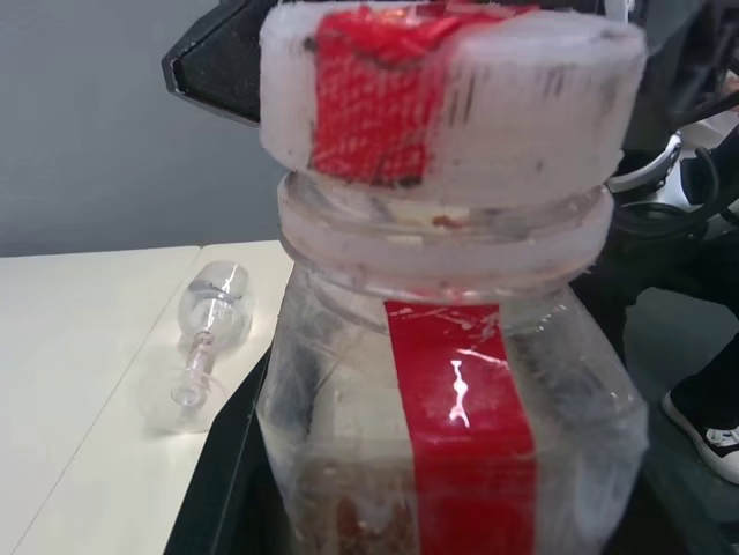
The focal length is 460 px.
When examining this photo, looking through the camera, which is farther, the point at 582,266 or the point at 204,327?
the point at 204,327

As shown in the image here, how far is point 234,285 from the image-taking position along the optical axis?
0.524 meters

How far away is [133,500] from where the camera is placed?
1.013ft

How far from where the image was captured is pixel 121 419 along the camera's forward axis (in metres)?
0.370

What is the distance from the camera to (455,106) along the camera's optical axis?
0.062 metres

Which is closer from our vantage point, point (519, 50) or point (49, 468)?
point (519, 50)

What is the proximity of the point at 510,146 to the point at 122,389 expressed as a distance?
427 millimetres

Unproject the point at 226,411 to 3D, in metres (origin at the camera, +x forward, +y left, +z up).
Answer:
(0.067, 0.021, -0.020)

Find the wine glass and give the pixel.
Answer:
(204,357)

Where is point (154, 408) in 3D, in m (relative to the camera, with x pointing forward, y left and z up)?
(0.377, 0.179, -0.109)

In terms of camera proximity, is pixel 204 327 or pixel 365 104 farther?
pixel 204 327

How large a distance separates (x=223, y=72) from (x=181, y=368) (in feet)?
1.265

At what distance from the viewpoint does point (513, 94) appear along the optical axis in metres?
0.062

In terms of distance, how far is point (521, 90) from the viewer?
6.2 centimetres

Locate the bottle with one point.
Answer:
[458, 393]

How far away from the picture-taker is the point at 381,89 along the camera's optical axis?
0.063 m

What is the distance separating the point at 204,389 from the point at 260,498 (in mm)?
359

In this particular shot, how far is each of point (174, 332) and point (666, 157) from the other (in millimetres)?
439

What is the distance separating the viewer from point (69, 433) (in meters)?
0.361
